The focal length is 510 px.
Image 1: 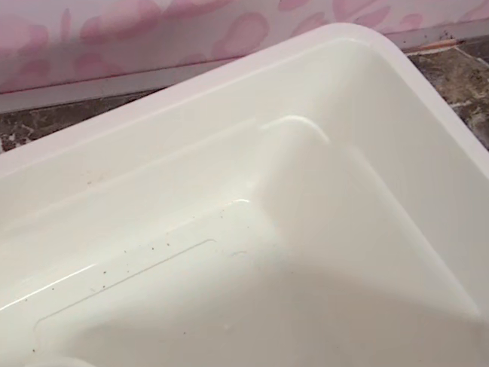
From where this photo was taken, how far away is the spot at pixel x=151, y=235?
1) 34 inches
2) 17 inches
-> 2)
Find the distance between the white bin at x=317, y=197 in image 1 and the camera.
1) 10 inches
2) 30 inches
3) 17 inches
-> 3)
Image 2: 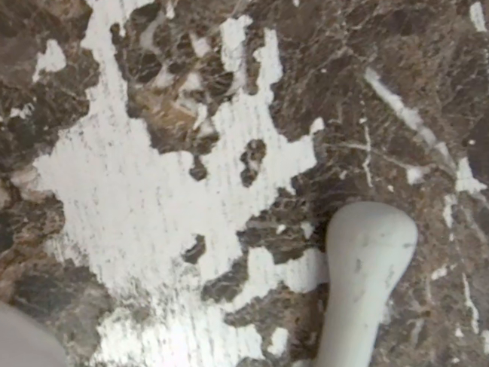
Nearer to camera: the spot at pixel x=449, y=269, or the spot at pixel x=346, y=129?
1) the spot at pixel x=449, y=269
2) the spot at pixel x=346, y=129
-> 2)
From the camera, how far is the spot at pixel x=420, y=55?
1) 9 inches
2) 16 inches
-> 1)
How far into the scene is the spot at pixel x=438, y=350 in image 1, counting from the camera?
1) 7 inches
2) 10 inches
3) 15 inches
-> 3)
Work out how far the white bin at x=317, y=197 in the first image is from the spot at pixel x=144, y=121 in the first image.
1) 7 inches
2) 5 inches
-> 1)
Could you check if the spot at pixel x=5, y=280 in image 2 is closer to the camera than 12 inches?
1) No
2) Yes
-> 2)
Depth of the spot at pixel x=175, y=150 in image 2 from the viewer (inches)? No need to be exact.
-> 6 inches
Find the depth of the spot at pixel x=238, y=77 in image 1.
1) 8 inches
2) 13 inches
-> 2)
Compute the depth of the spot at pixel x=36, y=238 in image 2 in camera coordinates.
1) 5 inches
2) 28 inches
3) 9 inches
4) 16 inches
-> 1)
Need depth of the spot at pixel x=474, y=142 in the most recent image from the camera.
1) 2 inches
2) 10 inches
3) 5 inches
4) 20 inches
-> 2)
